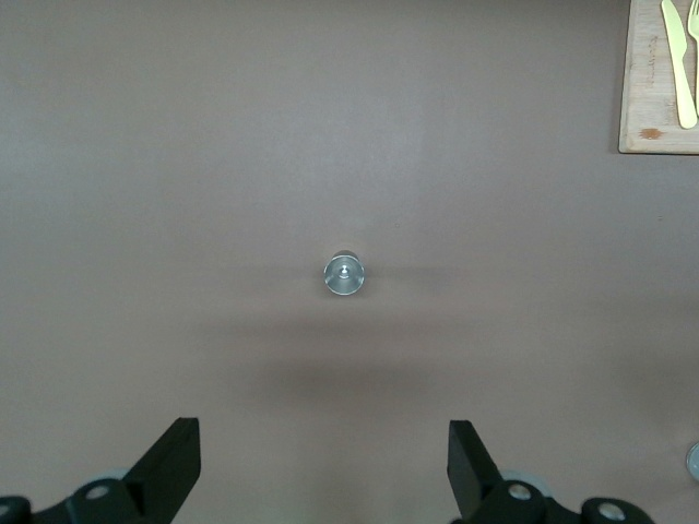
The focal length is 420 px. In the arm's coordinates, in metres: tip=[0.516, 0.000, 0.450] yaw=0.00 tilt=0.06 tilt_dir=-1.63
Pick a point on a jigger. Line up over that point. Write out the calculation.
Jigger: at (343, 275)
Spot straight below the gripper: (347, 264)
Error right in the image ≈ -0.005 m
Error up in the image ≈ -0.015 m
Image right, in the arm's axes = (cos(yaw), sin(yaw)) = (cos(0.00), sin(0.00)) = (1.000, 0.000)
Image up, in the arm's axes = (-sin(yaw), cos(yaw)) = (0.000, 1.000)
Move = error right * image right + error up * image up = -0.005 * (1.000, 0.000) + (-0.015) * (0.000, 1.000) = (-0.005, -0.015) m
Goal = tip + move = (0.516, 0.000) + (-0.005, -0.015) = (0.511, -0.015) m
Length of the move = sqrt((-0.005)^2 + (-0.015)^2) = 0.016 m
Already lined up (within 0.02 m)? 0.016 < 0.02, so yes
